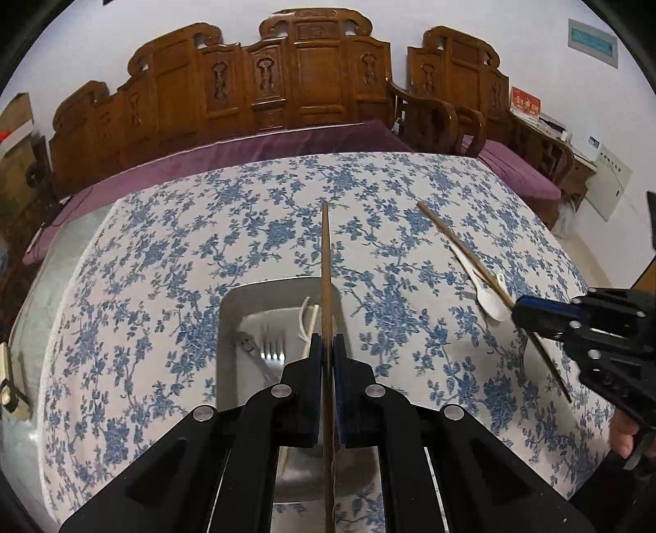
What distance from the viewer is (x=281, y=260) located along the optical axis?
346 millimetres

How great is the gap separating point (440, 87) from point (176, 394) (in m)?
1.54

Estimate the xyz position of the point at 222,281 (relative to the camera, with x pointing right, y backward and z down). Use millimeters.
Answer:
(-143, -324, 3)

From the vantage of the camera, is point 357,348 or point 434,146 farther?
point 434,146

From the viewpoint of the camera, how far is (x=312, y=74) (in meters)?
0.87

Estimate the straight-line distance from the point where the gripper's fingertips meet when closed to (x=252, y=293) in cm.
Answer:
15.4

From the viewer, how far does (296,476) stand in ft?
0.59

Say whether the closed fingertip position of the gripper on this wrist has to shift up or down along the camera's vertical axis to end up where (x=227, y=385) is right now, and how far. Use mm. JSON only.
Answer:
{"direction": "down", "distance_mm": 66}

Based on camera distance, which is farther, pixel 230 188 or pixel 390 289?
pixel 230 188

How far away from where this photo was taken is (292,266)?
33.9 cm

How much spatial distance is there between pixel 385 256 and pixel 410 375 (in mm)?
171

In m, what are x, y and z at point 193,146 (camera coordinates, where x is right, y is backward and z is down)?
(-0.647, -0.972, -0.642)

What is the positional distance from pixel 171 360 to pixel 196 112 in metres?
1.17

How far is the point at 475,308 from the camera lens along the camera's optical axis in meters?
0.29

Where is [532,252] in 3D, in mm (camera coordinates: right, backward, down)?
(390, -361, -50)

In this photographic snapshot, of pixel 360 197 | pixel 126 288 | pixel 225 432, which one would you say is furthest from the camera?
pixel 360 197

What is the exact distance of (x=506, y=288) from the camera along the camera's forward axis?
0.31 metres

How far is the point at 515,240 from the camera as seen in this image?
38.0cm

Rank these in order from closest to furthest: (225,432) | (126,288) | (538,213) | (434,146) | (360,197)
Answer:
(225,432)
(126,288)
(360,197)
(434,146)
(538,213)

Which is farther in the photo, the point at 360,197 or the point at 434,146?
the point at 434,146

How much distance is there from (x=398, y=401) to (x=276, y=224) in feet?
1.19

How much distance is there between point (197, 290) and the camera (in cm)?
31.1

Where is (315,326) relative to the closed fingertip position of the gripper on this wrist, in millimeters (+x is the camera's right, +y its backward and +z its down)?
(-13, -148, 18)

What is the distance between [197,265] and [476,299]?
403mm

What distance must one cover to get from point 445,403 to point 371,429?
209mm

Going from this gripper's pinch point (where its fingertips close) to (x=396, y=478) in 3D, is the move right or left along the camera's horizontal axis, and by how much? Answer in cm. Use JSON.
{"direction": "right", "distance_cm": 1.7}

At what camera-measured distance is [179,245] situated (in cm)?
37.1
